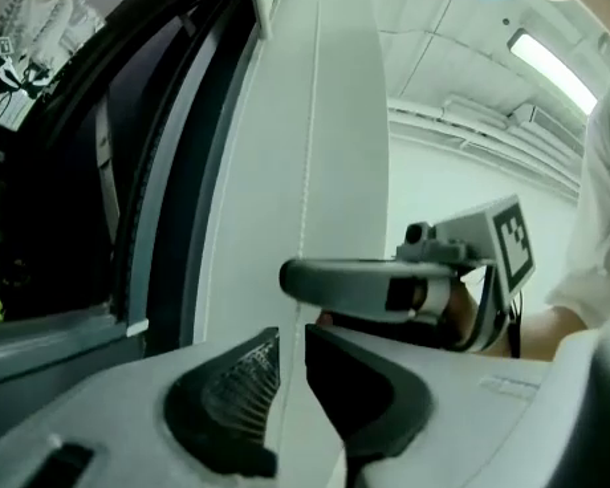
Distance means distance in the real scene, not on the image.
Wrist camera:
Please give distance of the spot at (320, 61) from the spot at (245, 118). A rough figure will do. roughly 6 in
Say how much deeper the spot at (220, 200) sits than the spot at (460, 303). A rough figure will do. By about 5 in.
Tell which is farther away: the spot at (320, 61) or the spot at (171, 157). I'd go with the spot at (320, 61).
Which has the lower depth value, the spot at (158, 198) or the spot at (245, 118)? The spot at (158, 198) is closer to the camera.
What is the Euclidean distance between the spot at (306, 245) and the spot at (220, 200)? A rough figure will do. Close to 5 in.
